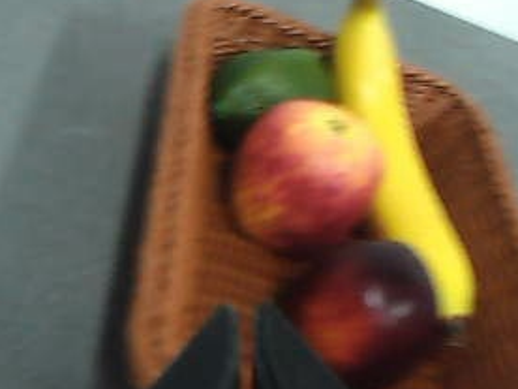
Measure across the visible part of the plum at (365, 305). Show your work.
Actual size ≈ 5.4 cm
Endpoints: (329, 256), (412, 367)
Apparent size = √((412 − 329)² + (367 − 256)²) = 139 px
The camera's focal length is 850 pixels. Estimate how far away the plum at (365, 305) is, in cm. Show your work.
Distance = focal length × actual size ÷ apparent size = 850 × 5.4 ÷ 139 = 33.0 cm
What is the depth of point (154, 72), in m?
0.516
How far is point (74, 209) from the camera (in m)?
0.395
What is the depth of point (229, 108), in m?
0.436
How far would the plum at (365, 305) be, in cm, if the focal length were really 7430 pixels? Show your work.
Distance = focal length × actual size ÷ apparent size = 7430 × 5.4 ÷ 139 = 288.6 cm
